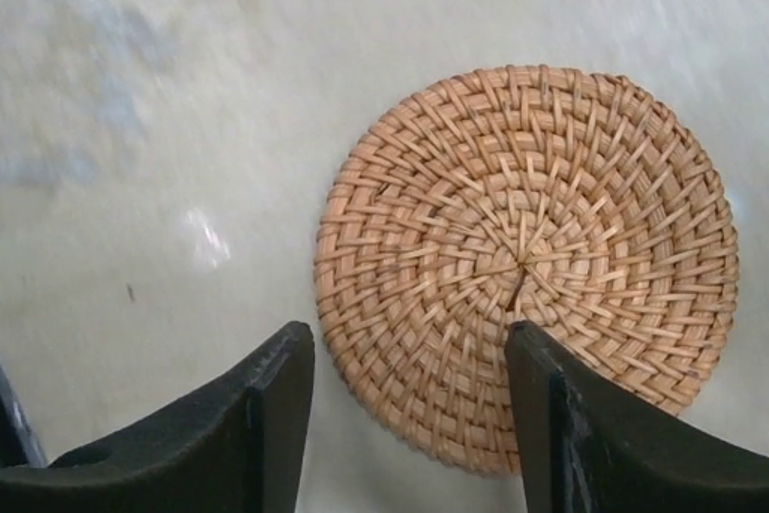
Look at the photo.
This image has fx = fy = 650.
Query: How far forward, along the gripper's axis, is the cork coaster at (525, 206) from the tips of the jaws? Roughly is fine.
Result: 1 inch
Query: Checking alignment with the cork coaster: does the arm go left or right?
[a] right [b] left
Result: [a]
